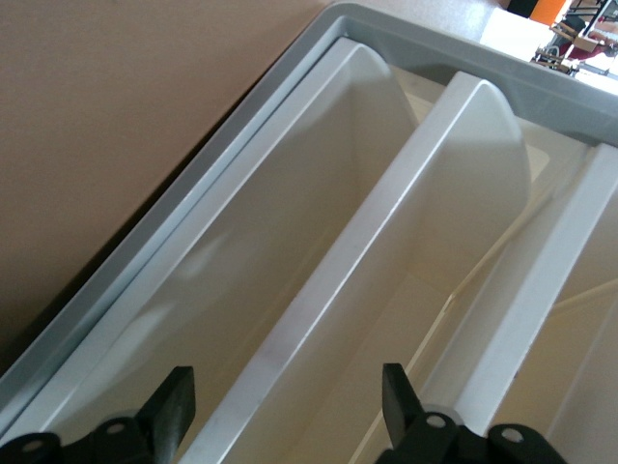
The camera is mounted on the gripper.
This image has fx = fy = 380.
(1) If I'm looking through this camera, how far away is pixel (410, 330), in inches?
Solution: 15.4 in
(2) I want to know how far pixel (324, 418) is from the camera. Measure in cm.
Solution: 35.8 cm
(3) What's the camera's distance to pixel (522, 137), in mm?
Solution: 184 mm
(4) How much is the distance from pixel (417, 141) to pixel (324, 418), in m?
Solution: 0.291 m
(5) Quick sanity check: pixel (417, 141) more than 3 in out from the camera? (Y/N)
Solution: Y
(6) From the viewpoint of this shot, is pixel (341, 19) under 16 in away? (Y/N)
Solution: Y
